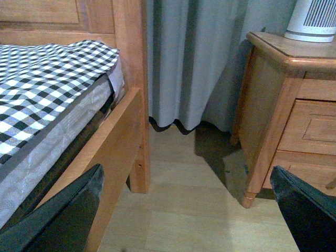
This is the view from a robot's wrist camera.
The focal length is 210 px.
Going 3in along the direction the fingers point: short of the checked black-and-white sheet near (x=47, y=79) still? yes
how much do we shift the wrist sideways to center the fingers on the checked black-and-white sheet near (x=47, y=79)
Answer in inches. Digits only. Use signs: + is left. +7.0
